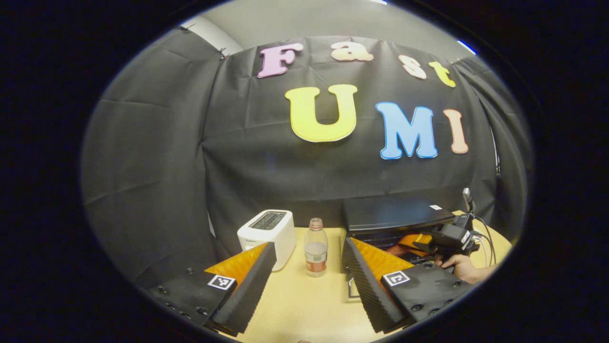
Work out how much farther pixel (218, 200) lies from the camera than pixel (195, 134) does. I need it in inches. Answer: about 5.9 in
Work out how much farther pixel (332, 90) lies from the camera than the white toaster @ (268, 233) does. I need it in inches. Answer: about 9.5 in
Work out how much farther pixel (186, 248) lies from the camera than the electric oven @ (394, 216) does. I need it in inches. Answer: about 4.5 in
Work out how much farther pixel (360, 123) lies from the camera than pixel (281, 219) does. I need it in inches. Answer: about 5.9 in
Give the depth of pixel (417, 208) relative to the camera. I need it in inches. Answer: about 15.4 in
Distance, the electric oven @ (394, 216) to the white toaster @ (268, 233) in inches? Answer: about 14.5 in
